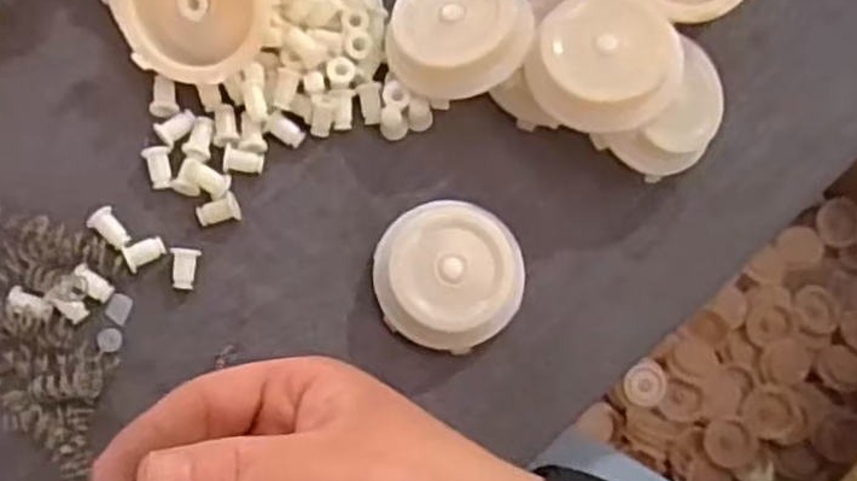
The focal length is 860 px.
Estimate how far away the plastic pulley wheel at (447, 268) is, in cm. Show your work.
Endpoints: (371, 273), (525, 273)
True size ≈ 6.1 cm
Size in the image = 525 - 371 = 154 px
Distance = focal length * true size / size in the image = 860 * 6.1 / 154 = 34.1 cm
